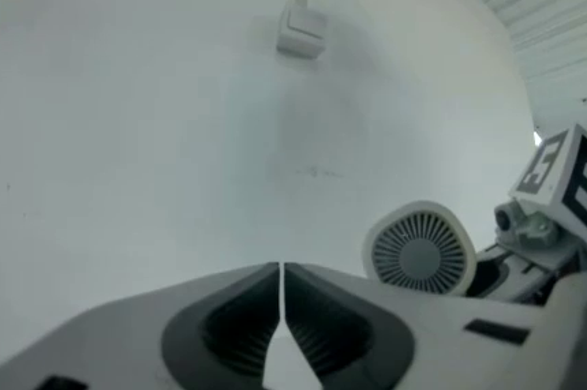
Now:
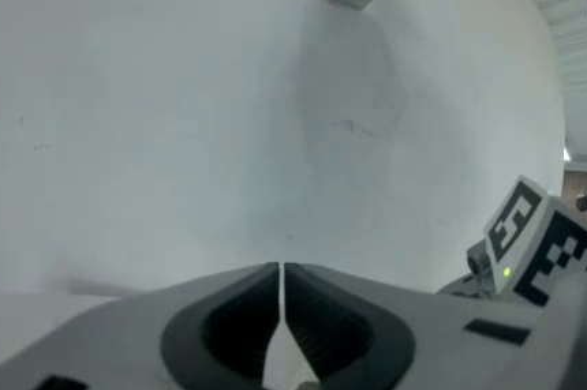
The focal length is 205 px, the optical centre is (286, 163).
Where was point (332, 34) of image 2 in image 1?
[290, 87]
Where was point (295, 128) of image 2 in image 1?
[264, 181]
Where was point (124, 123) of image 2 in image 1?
[108, 191]
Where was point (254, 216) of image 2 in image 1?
[236, 264]
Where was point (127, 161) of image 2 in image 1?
[115, 226]
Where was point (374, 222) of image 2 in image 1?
[349, 254]
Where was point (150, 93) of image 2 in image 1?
[128, 162]
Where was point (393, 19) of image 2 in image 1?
[348, 60]
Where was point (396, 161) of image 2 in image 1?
[363, 195]
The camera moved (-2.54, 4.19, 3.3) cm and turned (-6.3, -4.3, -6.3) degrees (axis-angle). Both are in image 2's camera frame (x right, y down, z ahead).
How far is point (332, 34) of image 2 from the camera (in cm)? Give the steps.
Same point in image 1: (290, 87)
Lens distortion: too large to triangulate
Depth by eye ≈ 30.9 cm
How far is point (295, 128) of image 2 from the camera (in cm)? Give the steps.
Same point in image 1: (264, 181)
Lens distortion: small
Corrected for the turn = (264, 181) rotated by (6.3, 4.3, 6.3) degrees = (279, 157)
Shift in y = 157 − 128 = 29 px
Pixels from centre = 157 − 163 = -6 px
Depth = (focal length × move down − pixels from centre × move ahead) / shift = (205 × 4.19 − (-6) × 3.3) / 29 = (858.95 − (-19.8)) / 29 = 878.75 / 29 = 30.3 cm
